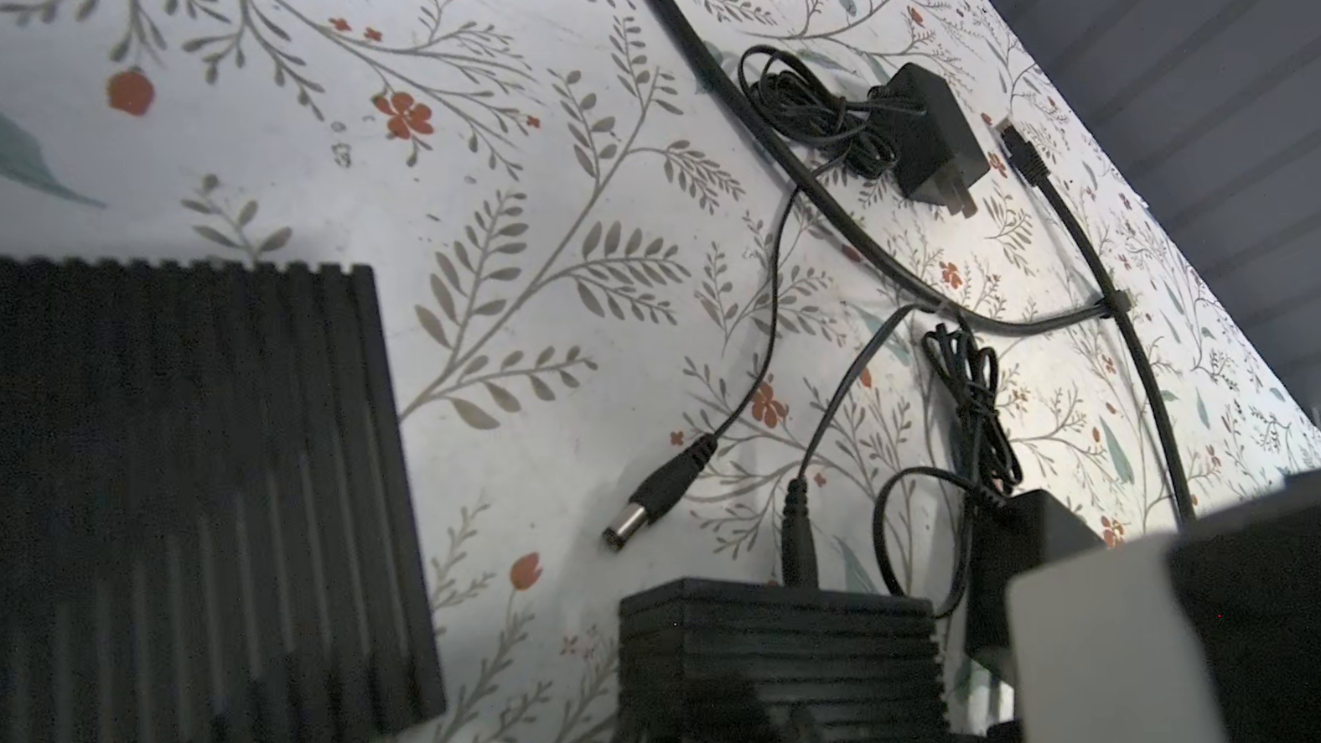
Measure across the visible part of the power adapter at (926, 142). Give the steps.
Real size ≈ 6.5 cm
Edge pixels: (893, 76), (964, 216)
Size in pixels = sqrt((964 - 893)^2 + (216 - 76)^2) = 157 px
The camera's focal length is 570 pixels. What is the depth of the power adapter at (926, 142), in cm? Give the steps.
Depth = focal length * real size / size in pixels = 570 * 6.5 / 157 = 23.6 cm
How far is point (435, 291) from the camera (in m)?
0.124
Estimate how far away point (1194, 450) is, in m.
0.329
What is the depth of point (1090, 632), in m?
0.054
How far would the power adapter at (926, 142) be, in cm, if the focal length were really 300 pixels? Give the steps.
Depth = focal length * real size / size in pixels = 300 * 6.5 / 157 = 12.4 cm
